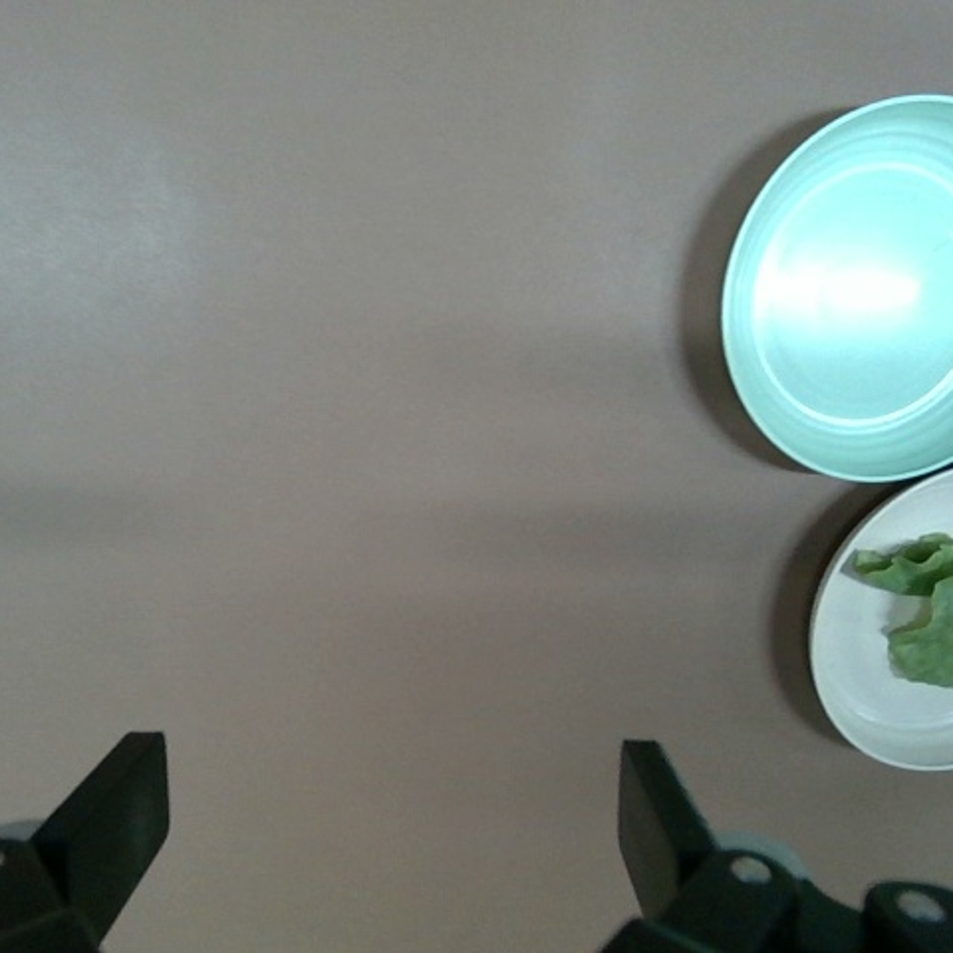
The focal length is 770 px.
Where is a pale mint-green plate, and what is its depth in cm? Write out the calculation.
Pixel: (898, 282)
Opposite edges: (897, 98), (897, 477)
Apparent size = 477 − 98 = 379 px
Actual size ≈ 19.8 cm
Distance = focal length × actual size / apparent size = 770 × 19.8 / 379 = 40.2 cm
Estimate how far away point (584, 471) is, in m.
0.435
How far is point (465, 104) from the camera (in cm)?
38.1
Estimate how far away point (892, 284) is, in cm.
42.2
